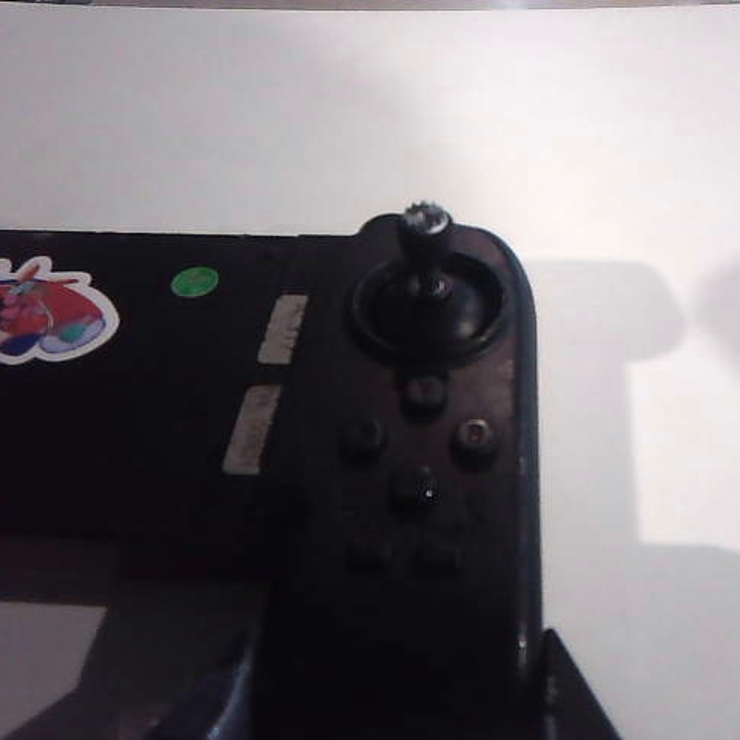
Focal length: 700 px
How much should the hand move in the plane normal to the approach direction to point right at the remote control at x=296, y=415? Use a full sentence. Lining the jaws up with the remote control at x=296, y=415 requires a translation of 19 mm to the left and 15 mm up.
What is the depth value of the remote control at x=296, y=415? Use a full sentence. The z-distance from the camera to the remote control at x=296, y=415 is 115 mm.
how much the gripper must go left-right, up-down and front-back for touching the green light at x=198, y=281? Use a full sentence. For the tool tip to get to the green light at x=198, y=281, move it 50 mm to the left, 18 mm up and 76 mm forward.
